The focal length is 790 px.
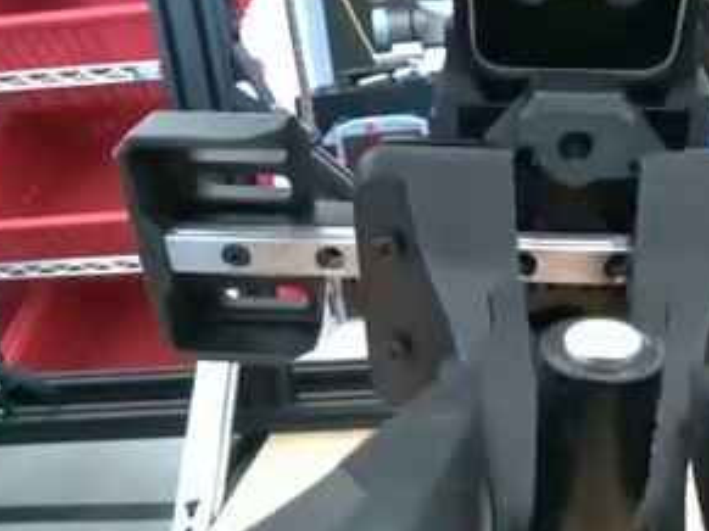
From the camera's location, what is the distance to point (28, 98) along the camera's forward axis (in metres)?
1.444

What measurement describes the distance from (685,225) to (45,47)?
1403 millimetres

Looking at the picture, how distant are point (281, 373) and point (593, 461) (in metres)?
0.483

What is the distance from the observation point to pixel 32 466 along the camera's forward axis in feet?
7.433

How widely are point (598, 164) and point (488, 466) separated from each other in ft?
0.266

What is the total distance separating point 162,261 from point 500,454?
0.345 feet

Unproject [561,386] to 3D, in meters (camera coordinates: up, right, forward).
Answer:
(-0.013, 0.023, 0.084)

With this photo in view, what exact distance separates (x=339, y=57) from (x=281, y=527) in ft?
9.819

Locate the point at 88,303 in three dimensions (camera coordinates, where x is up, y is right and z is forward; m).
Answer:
(-0.075, -0.511, 1.696)

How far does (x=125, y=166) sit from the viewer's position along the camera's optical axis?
0.174 meters

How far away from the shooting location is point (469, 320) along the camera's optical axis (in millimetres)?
137

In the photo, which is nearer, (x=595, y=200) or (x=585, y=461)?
(x=585, y=461)

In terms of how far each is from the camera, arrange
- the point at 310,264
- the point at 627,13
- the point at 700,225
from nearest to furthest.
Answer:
the point at 700,225, the point at 627,13, the point at 310,264

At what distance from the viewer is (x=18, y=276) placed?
1564 millimetres

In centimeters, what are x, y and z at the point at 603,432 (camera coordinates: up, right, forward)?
(-1.9, 2.8, 8.5)

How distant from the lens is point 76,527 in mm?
1943

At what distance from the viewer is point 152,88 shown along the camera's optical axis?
1.402 m

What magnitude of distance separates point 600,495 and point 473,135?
97mm

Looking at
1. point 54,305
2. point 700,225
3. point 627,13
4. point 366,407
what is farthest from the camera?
point 54,305

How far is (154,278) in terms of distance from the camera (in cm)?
18.5

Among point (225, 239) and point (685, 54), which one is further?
point (225, 239)

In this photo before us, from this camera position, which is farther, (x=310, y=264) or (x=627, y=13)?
(x=310, y=264)

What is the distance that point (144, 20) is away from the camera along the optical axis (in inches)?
51.27
